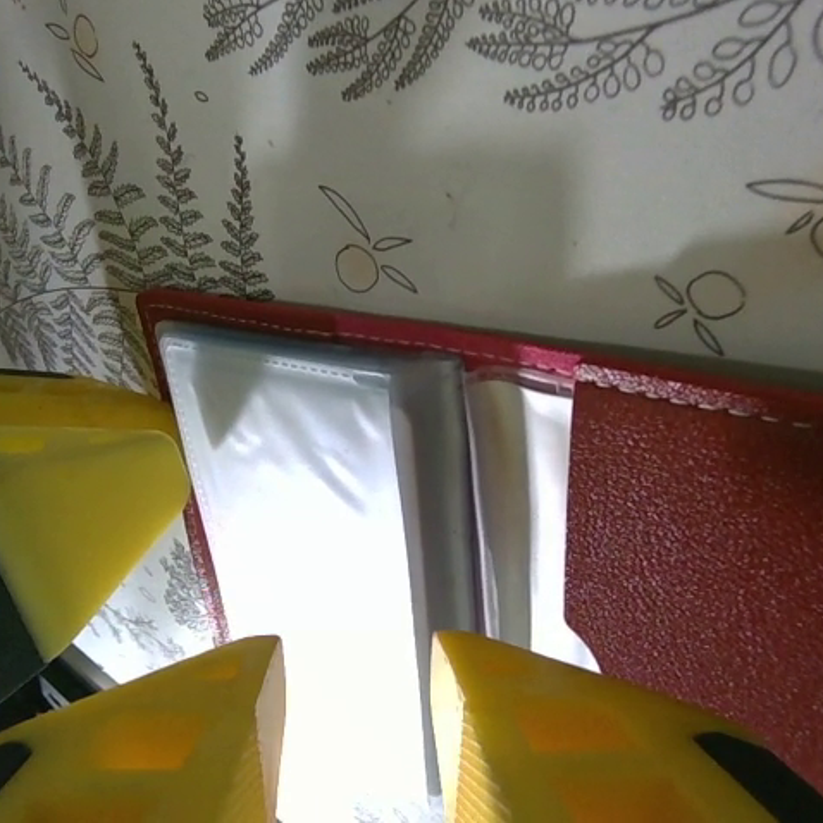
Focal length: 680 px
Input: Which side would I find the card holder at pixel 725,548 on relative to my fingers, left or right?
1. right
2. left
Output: 1. right
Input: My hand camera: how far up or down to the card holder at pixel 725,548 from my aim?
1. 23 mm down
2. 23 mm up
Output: 2. 23 mm up
